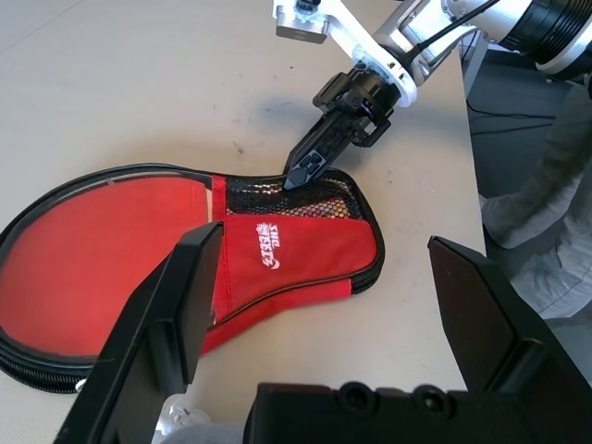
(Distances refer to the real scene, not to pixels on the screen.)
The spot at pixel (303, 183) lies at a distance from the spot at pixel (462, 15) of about 17.6 centimeters.
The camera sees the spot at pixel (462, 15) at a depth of 27.5 centimeters.
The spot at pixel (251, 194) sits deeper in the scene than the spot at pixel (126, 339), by 23.1 centimeters.
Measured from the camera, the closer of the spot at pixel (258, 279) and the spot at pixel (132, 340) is the spot at pixel (132, 340).
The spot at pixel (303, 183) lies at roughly 30.5 centimeters from the camera.
